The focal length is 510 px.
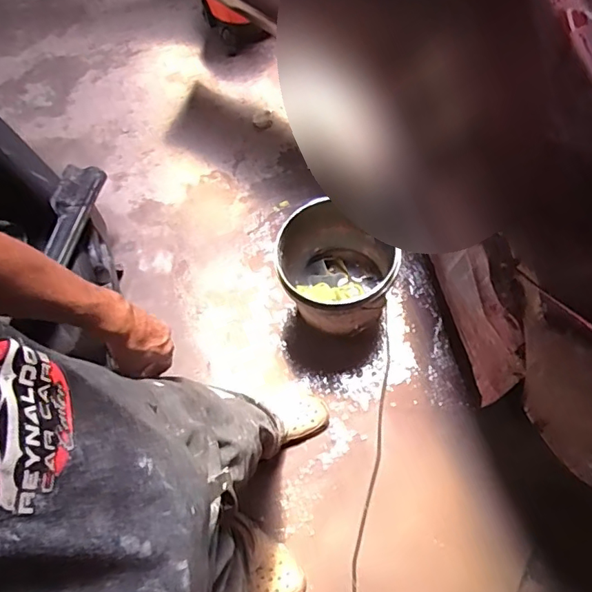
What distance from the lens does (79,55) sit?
1.916m

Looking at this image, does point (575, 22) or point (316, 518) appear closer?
point (575, 22)

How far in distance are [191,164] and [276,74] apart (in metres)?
0.481

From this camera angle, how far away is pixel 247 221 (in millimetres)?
1623

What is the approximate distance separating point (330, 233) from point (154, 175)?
70.4 centimetres

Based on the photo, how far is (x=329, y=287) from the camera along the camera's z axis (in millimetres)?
1408

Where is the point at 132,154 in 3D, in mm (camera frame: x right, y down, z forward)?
(-551, -491, 1759)

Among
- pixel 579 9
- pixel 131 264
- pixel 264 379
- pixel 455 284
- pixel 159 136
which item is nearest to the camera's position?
pixel 579 9

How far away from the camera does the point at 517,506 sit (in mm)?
1229

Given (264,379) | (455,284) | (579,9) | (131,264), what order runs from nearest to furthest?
1. (579,9)
2. (455,284)
3. (264,379)
4. (131,264)

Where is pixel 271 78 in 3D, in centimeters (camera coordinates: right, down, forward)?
(-8.4, -81.6, 186.1)

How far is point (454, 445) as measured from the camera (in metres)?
1.301

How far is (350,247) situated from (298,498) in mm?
663

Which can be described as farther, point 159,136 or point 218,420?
point 159,136

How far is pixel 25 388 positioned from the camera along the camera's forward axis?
26.7cm

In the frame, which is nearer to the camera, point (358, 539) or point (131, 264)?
point (358, 539)

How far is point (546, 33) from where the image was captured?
2.337ft

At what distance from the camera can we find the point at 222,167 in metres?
1.719

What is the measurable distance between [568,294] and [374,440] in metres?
0.670

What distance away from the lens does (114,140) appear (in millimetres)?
1746

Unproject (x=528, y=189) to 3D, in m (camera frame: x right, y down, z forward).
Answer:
(0.401, -0.184, 0.835)

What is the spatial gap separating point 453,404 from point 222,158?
42.45 inches

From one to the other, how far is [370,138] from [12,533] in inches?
62.84
